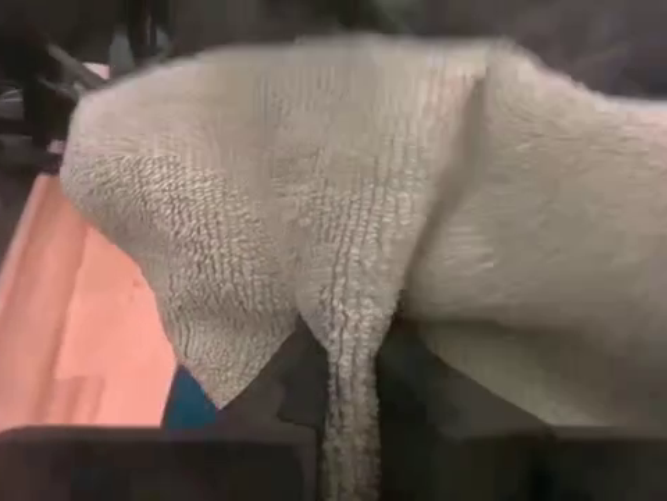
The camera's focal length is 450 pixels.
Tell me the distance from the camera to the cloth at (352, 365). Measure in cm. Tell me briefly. Around 8.2 centimetres.
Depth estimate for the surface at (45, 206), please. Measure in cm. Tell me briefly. The camera is 36.1 centimetres from the surface at (45, 206).
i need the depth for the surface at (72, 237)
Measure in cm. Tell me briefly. I'd say 34.7 centimetres.
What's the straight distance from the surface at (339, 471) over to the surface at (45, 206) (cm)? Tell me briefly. approx 38.1 centimetres
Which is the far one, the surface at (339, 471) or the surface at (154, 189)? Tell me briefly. That would be the surface at (154, 189).
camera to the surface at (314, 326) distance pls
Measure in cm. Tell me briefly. About 8.7 centimetres.
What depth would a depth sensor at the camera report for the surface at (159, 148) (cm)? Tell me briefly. Close to 10.5 centimetres.
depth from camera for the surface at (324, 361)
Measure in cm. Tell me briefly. 7.8 centimetres from the camera.
